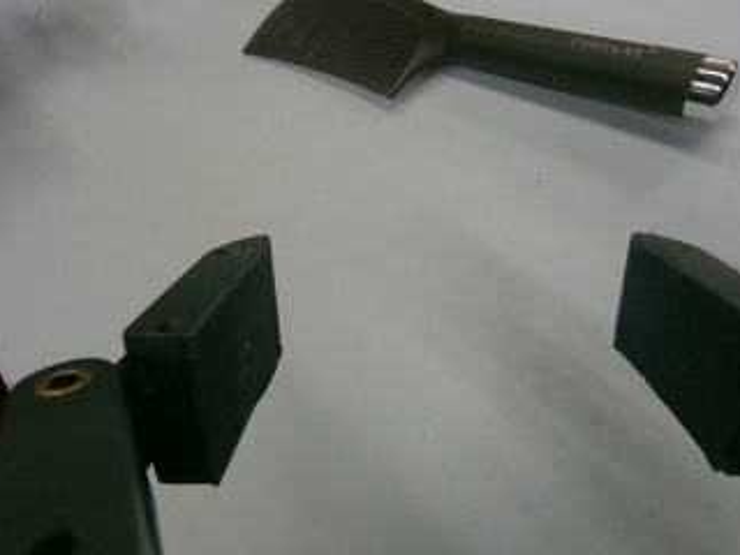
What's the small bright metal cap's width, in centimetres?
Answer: 1.2 cm
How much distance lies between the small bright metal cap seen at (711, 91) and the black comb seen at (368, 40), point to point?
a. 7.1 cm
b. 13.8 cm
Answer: b
